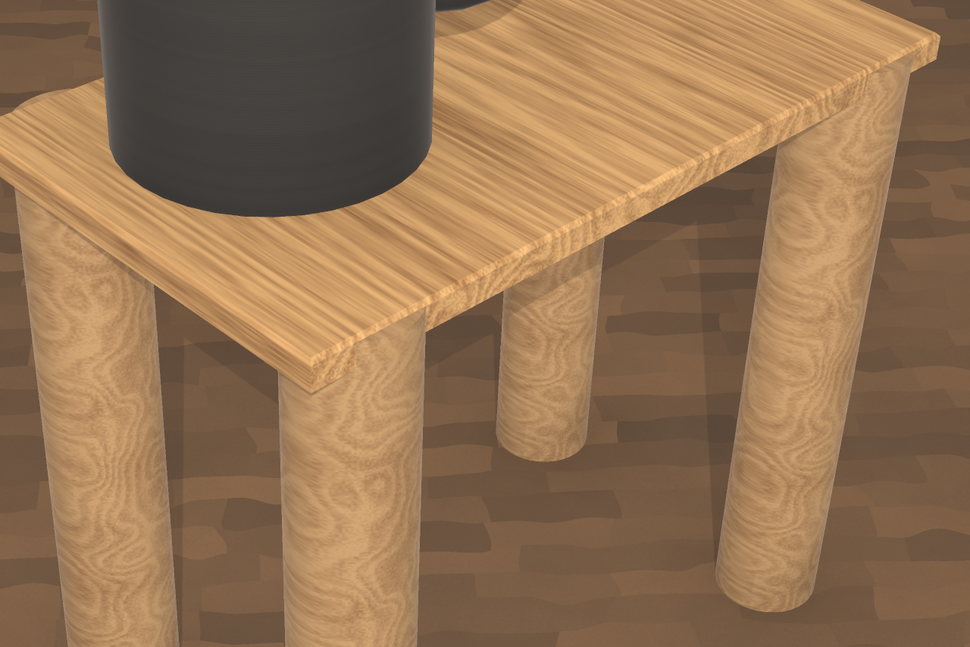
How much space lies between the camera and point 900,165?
0.74 metres

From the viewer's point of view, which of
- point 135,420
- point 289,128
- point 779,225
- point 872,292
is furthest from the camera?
point 872,292

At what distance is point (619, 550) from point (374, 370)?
21.8 centimetres

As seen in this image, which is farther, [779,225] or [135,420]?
[779,225]

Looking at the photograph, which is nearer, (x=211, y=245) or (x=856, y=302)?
(x=211, y=245)

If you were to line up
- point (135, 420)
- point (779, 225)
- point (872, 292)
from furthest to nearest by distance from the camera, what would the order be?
point (872, 292) → point (779, 225) → point (135, 420)

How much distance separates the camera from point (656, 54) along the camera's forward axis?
1.458ft

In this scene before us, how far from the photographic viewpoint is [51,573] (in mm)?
542

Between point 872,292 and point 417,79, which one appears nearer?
point 417,79

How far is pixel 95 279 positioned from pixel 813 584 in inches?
9.07

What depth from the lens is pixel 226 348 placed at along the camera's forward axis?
0.63m

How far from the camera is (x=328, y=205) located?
0.39 meters

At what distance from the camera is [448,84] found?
1.409 ft

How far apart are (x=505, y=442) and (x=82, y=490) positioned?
17.1 centimetres

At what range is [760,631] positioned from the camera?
534 millimetres

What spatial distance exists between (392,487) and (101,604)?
129 millimetres

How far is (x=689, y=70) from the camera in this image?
17.28 inches

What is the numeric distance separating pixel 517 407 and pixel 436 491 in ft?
0.11

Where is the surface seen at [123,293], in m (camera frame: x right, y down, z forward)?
(-0.079, -0.007, 0.425)

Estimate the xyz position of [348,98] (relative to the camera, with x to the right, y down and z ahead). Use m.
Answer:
(-0.026, -0.043, 0.373)

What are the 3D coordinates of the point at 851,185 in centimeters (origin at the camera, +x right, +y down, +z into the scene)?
(8.6, -3.3, 46.1)

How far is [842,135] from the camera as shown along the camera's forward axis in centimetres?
45.3

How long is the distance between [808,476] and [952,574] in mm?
72
